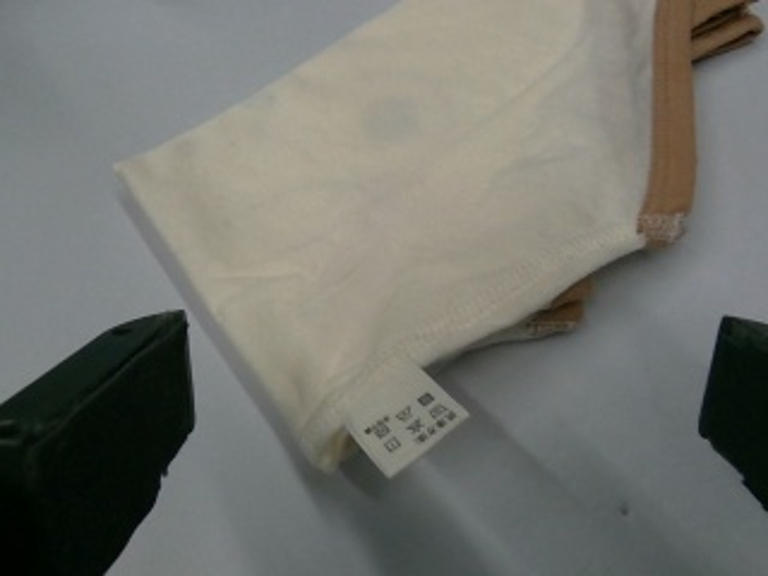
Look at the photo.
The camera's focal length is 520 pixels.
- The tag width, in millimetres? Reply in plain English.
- I'd put it at 19 mm.
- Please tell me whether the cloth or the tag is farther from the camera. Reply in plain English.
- It's the cloth.
